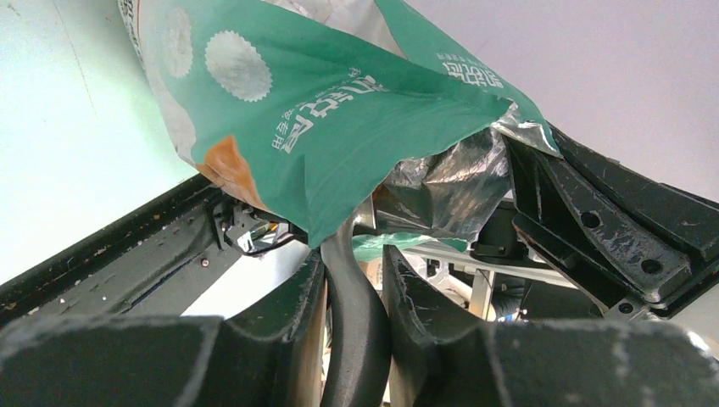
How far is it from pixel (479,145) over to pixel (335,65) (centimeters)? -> 10.9 cm
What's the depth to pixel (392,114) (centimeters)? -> 14.7 cm
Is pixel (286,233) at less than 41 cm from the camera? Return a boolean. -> False
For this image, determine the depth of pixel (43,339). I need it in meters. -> 0.033 m
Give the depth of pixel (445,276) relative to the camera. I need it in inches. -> 35.5 in
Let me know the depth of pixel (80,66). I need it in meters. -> 0.306 m
